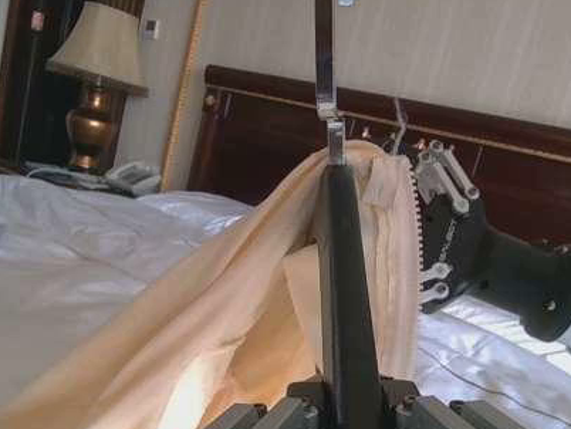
Question: Does the spot at pixel 553,94 or the spot at pixel 57,267 sit farther from the camera?
a: the spot at pixel 553,94 b: the spot at pixel 57,267
Answer: a

Question: i need the depth for the spot at pixel 112,154
a: 1.4 metres b: 2.8 metres
Answer: b

Question: Depth of the spot at pixel 44,236 from the viewer?
a: 1.3 metres b: 0.7 metres c: 0.4 metres
Answer: a

Question: Find out if the spot at pixel 138,17 is farther than 6 metres from the camera
a: Yes b: No
Answer: b

